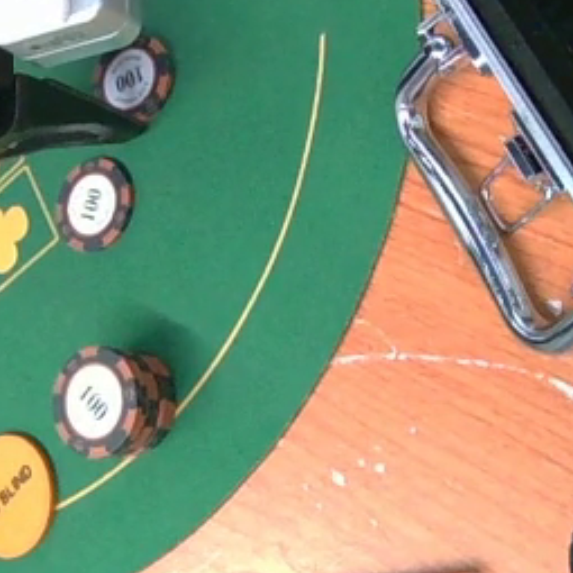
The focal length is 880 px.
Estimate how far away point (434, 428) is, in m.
0.28
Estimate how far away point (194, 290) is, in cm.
34.0
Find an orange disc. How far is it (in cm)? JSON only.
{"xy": [10, 481], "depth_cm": 36.5}
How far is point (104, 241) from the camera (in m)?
0.36
